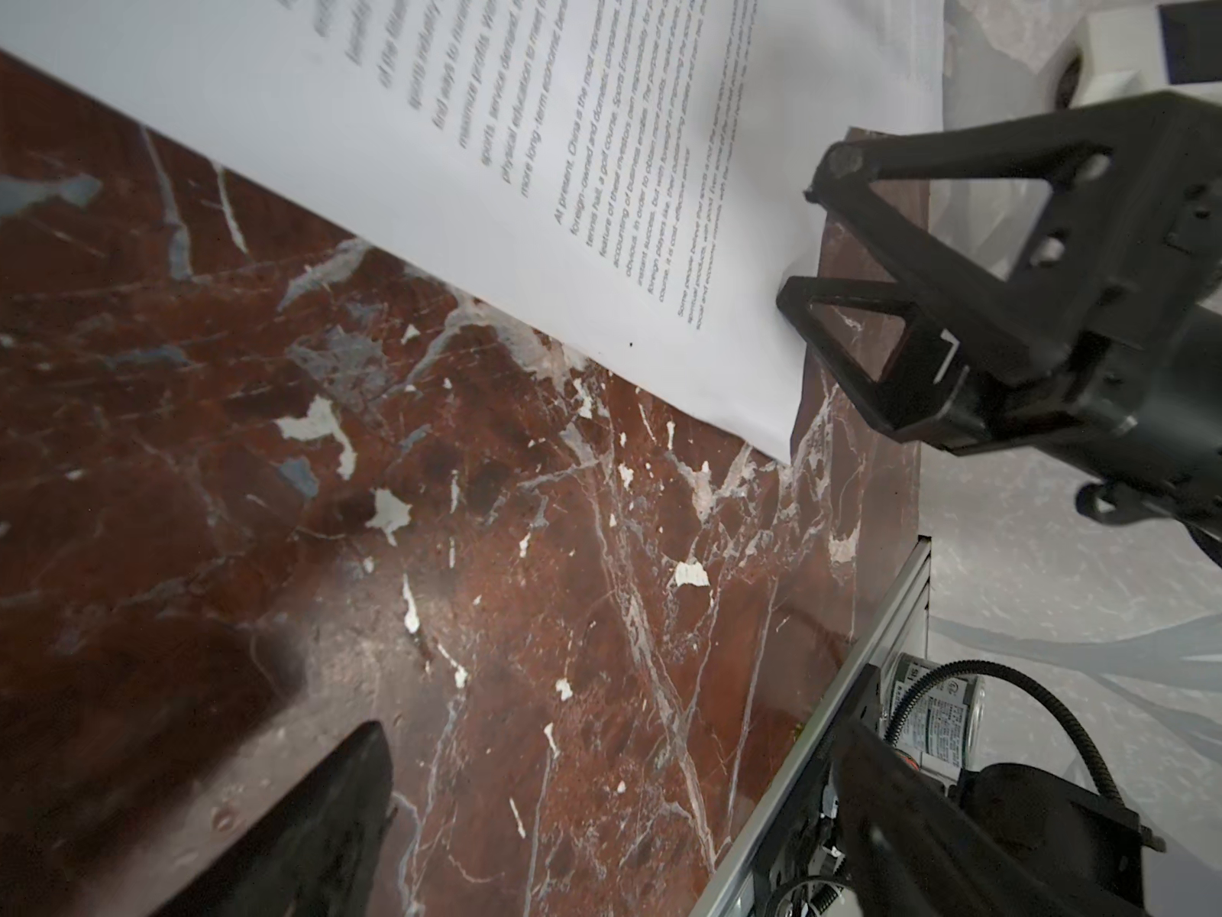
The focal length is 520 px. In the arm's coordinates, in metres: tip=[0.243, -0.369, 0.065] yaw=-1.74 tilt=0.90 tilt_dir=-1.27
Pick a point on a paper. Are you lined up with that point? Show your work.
Paper: at (575, 154)
Spot straight below the gripper: (442, 657)
Error right in the image ≈ 0.044 m
Error up in the image ≈ 0.126 m
Image right, in the arm's axes = (cos(yaw), sin(yaw)) = (cos(-1.74), sin(-1.74)) = (-0.168, -0.986)
Image up, in the arm's axes = (-sin(yaw), cos(yaw)) = (0.986, -0.168)
Move = error right * image right + error up * image up = 0.044 * (-0.168, -0.986) + 0.126 * (0.986, -0.168) = (0.117, -0.065) m
New position = tip + move = (0.243, -0.369) + (0.117, -0.065) = (0.360, -0.434) m
Length of the move = sqrt(0.117^2 + (-0.065)^2) = 0.134 m
Lined up (within 0.02 m)? 0.134 >= 0.02, so no
